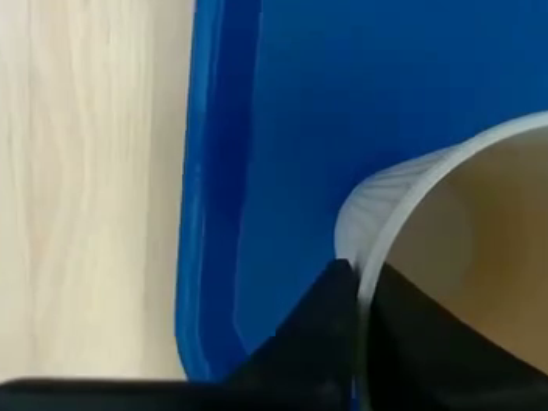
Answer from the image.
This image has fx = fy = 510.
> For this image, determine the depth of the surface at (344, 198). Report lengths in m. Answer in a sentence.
From where the picture was taken, the surface at (344, 198) is about 0.216 metres away.
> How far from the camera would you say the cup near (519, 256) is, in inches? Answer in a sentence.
The camera sees the cup near (519, 256) at a depth of 6.3 inches.
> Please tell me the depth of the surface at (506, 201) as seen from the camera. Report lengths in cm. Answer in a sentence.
The surface at (506, 201) appears at a camera distance of 16.1 centimetres.
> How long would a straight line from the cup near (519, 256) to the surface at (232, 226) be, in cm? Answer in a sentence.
Taking depth into account, the cup near (519, 256) and the surface at (232, 226) are 11.2 centimetres apart.
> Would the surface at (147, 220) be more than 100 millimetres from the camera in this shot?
Yes
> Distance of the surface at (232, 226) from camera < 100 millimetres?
No
